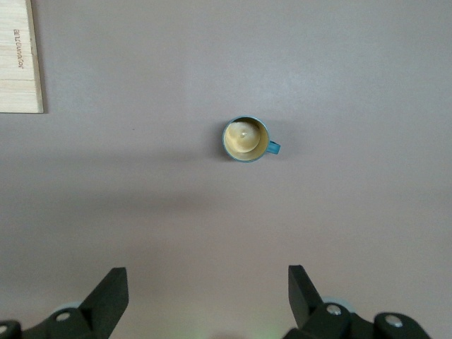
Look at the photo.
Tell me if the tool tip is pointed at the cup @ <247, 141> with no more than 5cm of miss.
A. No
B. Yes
A.
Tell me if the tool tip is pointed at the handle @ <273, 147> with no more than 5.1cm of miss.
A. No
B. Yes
A.
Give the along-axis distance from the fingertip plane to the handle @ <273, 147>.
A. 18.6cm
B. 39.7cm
B.
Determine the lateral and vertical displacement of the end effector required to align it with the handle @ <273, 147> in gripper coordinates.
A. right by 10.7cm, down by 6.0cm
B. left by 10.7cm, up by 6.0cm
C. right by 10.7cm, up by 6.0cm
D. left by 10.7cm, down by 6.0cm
C.
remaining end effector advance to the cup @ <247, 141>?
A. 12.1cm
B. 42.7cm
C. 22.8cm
B.
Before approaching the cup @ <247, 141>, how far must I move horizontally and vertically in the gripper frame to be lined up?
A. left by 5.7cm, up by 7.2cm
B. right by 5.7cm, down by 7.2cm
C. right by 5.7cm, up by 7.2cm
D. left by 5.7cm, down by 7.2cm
C.
